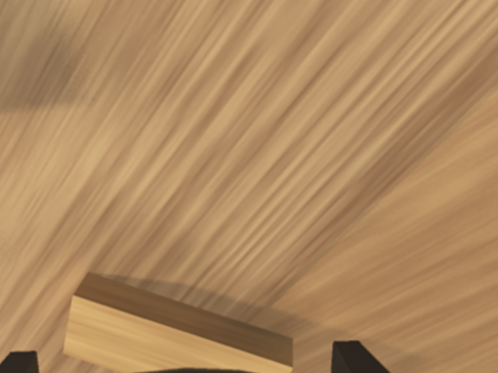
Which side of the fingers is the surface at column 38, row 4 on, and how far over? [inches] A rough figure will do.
left: 2 in

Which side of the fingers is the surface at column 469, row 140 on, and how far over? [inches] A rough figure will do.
right: 3 in

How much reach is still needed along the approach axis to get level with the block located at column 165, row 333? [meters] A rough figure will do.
roughly 0.04 m

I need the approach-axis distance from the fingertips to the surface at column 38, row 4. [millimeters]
roughly 54 mm

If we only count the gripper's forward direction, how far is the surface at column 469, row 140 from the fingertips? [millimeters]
roughly 30 mm

